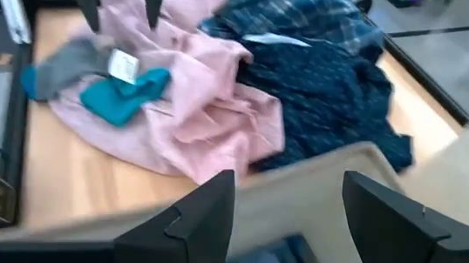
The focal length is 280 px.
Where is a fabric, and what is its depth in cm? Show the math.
Pixel: (79, 59)
Opposite edges: (23, 85), (118, 45)
Size in pixels = sqrt((118 - 23)**2 + (85 - 45)**2) = 103 px
Actual size ~ 14.4 cm
Depth = focal length * actual size / size in pixels = 280 * 14.4 / 103 = 39.1 cm
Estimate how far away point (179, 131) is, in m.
0.350
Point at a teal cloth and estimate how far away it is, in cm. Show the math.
Pixel: (112, 98)
Opposite edges: (96, 113), (154, 69)
Size in pixels = sqrt((154 - 96)**2 + (113 - 69)**2) = 73 px
Actual size ~ 9.8 cm
Depth = focal length * actual size / size in pixels = 280 * 9.8 / 73 = 37.6 cm
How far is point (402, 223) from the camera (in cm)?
7.0
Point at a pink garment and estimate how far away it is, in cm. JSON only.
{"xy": [207, 130], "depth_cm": 35.9}
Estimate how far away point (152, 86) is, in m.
0.394
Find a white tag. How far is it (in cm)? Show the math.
Pixel: (122, 64)
Opposite edges: (109, 61), (137, 70)
Size in pixels = sqrt((137 - 109)**2 + (70 - 61)**2) = 29 px
Actual size ~ 3.9 cm
Depth = focal length * actual size / size in pixels = 280 * 3.9 / 29 = 37.7 cm
